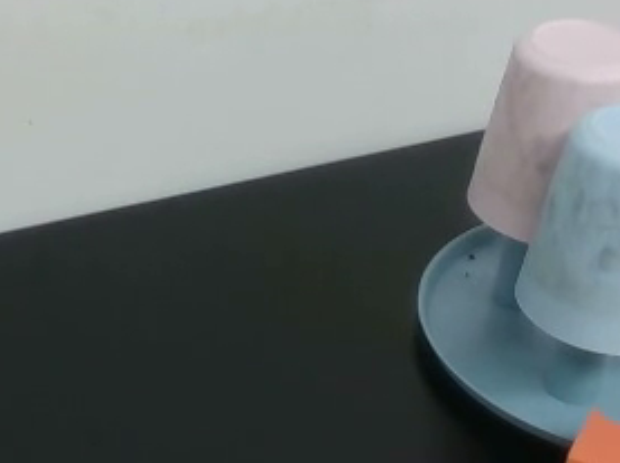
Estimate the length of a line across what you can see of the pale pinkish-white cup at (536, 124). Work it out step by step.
True span ≈ 10.0 cm
Endpoints: (471, 206), (614, 28)
Span in pixels = √((614 − 471)² + (206 − 28)²) = 228 px
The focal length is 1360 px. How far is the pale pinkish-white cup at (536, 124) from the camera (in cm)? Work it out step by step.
Distance = focal length × true span / span in pixels = 1360 × 10.0 / 228 = 59.6 cm
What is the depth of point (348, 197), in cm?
75.2
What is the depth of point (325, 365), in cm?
63.0
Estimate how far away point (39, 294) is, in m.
0.668
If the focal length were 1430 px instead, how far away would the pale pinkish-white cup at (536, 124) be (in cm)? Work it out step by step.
Distance = focal length × true span / span in pixels = 1430 × 10.0 / 228 = 62.7 cm
